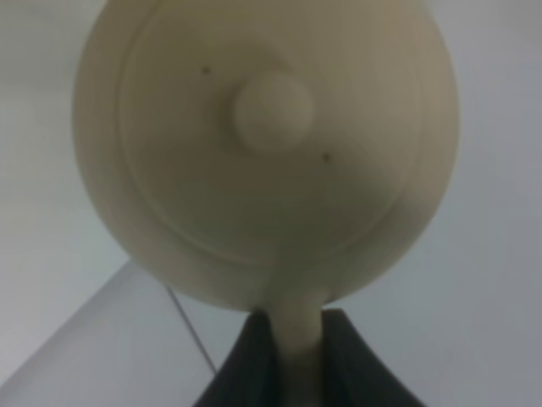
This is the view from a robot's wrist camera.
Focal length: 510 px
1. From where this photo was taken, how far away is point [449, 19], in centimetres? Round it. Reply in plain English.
Relative to the camera, point [449, 19] sits at a depth of 32 centimetres.
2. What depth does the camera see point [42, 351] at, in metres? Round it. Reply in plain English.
The depth of point [42, 351] is 0.38 metres.
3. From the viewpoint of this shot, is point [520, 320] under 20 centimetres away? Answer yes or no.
No.
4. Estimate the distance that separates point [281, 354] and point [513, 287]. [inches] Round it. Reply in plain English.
Point [281, 354] and point [513, 287] are 10 inches apart.
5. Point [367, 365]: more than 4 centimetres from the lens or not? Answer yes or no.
Yes.
